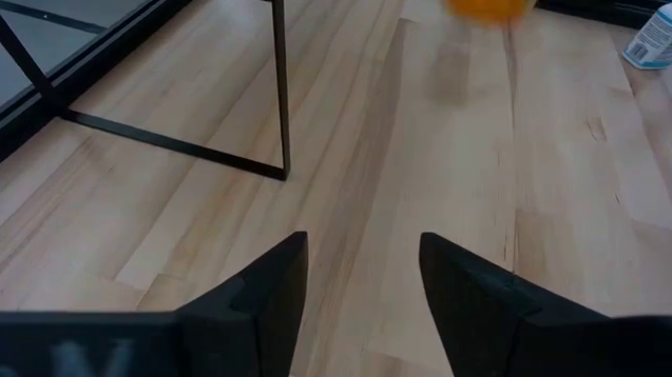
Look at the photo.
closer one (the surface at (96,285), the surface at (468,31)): surface at (96,285)
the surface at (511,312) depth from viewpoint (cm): 6.1
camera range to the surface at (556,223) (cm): 26.5
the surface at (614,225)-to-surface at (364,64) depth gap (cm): 9.7
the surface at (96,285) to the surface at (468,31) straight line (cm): 46.4
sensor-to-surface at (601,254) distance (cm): 25.2
